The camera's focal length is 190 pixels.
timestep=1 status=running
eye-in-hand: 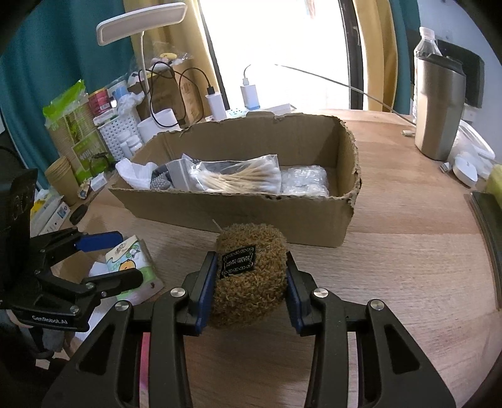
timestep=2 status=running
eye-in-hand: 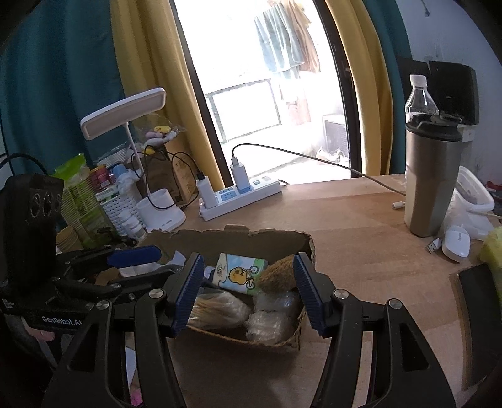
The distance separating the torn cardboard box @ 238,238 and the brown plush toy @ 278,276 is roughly 8.5 cm.
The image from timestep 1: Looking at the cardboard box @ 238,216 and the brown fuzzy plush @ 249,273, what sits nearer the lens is the brown fuzzy plush.
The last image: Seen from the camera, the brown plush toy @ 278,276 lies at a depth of 17.2 cm.
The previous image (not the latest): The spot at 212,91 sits 34.1 cm from the camera.
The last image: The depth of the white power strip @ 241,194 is 42.1 cm.
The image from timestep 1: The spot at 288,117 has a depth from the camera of 19.8 cm.
